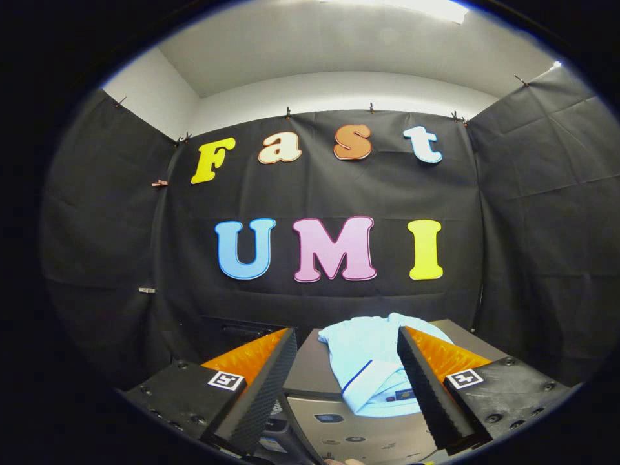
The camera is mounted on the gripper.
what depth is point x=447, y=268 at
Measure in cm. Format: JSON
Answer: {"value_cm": 77.8}
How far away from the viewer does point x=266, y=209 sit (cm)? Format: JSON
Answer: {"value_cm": 96.5}
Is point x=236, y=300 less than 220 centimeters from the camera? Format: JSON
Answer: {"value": true}
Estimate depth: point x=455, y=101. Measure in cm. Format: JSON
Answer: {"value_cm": 93.4}
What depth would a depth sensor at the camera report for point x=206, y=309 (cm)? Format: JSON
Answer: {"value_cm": 89.3}
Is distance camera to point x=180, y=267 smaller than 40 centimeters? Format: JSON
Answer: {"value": false}
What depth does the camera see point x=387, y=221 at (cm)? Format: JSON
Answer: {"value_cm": 86.7}
